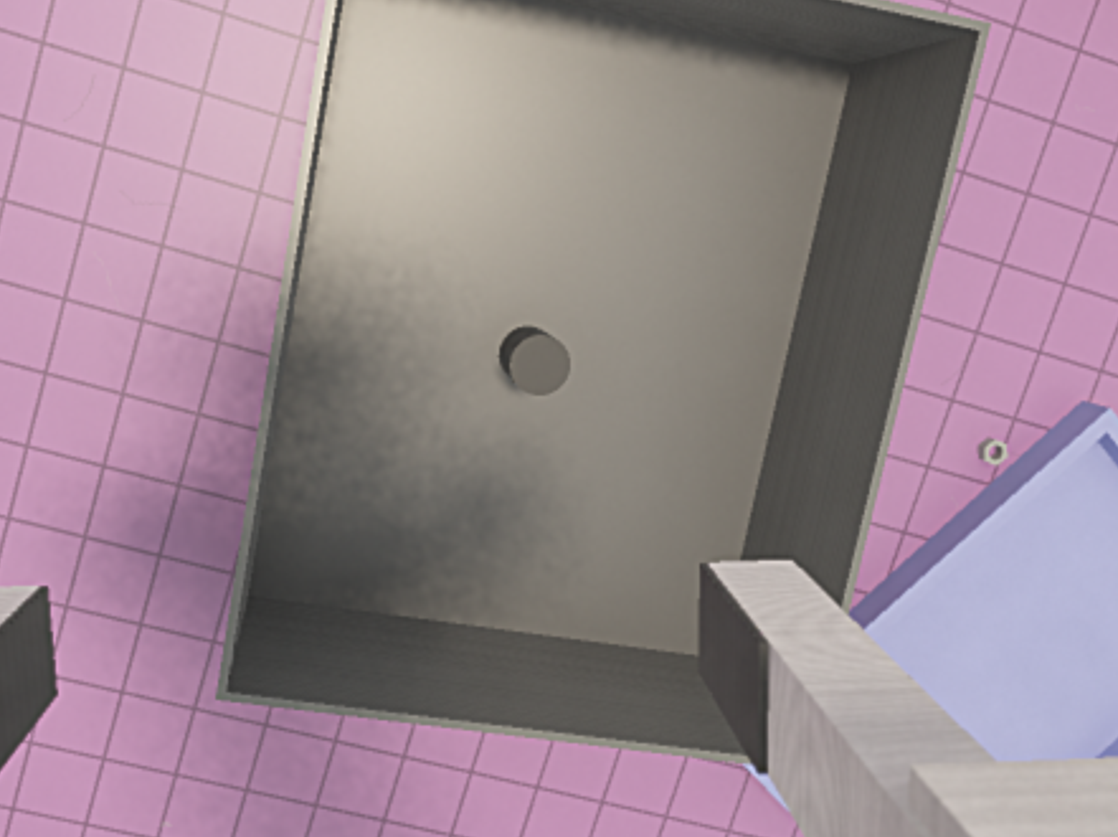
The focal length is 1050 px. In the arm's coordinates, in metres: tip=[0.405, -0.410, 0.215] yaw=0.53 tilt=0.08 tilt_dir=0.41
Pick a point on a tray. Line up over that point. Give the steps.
Tray: at (1068, 604)
Spot straight below the gripper: (354, 370)
Gap right in the image: about 0.299 m
Gap up in the image: about -0.114 m
Image right, in the arm's axes = (cos(yaw), sin(yaw)) = (cos(0.53), sin(0.53)) = (0.863, 0.506)
Image up, in the arm's axes = (-sin(yaw), cos(yaw)) = (-0.506, 0.863)
Move = gap right * image right + gap up * image up = 0.299 * (0.863, 0.506) + (-0.114) * (-0.506, 0.863) = (0.316, 0.053) m
Target = tip + move = (0.405, -0.410) + (0.316, 0.053) = (0.721, -0.357) m
Length of the move = sqrt(0.316^2 + 0.053^2) = 0.320 m
Lined up to begin with (within 0.02 m)? 0.320 >= 0.02, so no
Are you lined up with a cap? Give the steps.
Cap: at (533, 361)
Spot straight below the gripper: (354, 370)
Gap right in the image: about 0.064 m
Gap up in the image: about 0.005 m
Image right, in the arm's axes = (cos(yaw), sin(yaw)) = (cos(0.53), sin(0.53)) = (0.863, 0.506)
Image up, in the arm's axes = (-sin(yaw), cos(yaw)) = (-0.506, 0.863)
Move = gap right * image right + gap up * image up = 0.064 * (0.863, 0.506) + 0.005 * (-0.506, 0.863) = (0.053, 0.037) m
Target = tip + move = (0.405, -0.410) + (0.053, 0.037) = (0.458, -0.373) m
Length of the move = sqrt(0.053^2 + 0.037^2) = 0.065 m
Lined up (within 0.02 m)? 0.065 >= 0.02, so no
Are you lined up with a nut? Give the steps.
Nut: at (997, 455)
Spot straight below the gripper: (354, 370)
Gap right in the image: about 0.264 m
Gap up in the image: about -0.047 m
Image right, in the arm's axes = (cos(yaw), sin(yaw)) = (cos(0.53), sin(0.53)) = (0.863, 0.506)
Image up, in the arm's axes = (-sin(yaw), cos(yaw)) = (-0.506, 0.863)
Move = gap right * image right + gap up * image up = 0.264 * (0.863, 0.506) + (-0.047) * (-0.506, 0.863) = (0.252, 0.093) m
Target = tip + move = (0.405, -0.410) + (0.252, 0.093) = (0.657, -0.317) m
Length of the move = sqrt(0.252^2 + 0.093^2) = 0.269 m
Lined up (within 0.02 m)? 0.269 >= 0.02, so no
